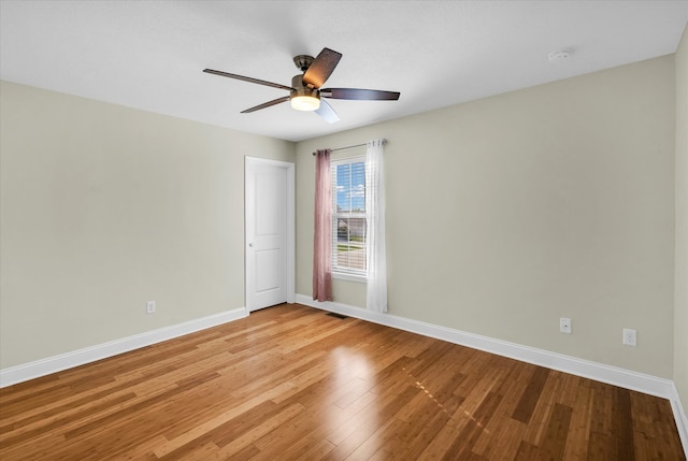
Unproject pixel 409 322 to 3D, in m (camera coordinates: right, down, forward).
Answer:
(0.77, 1.09, 3.89)

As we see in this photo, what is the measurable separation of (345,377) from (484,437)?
3.75 ft

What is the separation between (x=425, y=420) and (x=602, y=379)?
64.3 inches

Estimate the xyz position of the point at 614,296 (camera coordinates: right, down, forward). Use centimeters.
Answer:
(216, 52, 264)

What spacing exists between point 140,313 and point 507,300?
3.78 m

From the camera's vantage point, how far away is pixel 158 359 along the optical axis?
10.5 ft

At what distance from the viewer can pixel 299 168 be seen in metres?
5.11

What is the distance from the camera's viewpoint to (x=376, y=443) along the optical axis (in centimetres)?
199

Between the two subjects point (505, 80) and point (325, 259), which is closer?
point (505, 80)

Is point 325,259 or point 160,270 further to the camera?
point 325,259

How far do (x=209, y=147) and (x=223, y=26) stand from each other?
2.29 m

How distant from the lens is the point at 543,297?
2971 mm

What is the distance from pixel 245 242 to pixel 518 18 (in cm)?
380

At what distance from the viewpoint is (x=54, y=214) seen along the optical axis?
296 centimetres

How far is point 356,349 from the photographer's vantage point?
3.37 metres

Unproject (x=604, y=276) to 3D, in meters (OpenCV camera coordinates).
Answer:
(2.11, 0.37, 2.67)

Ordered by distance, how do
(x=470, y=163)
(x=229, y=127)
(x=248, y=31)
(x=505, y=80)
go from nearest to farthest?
(x=248, y=31), (x=505, y=80), (x=470, y=163), (x=229, y=127)

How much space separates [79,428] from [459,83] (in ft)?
12.7

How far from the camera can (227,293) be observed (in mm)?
4348

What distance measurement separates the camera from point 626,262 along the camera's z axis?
259 cm

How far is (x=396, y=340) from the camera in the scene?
11.9 ft

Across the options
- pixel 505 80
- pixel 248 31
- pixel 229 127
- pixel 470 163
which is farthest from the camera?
pixel 229 127
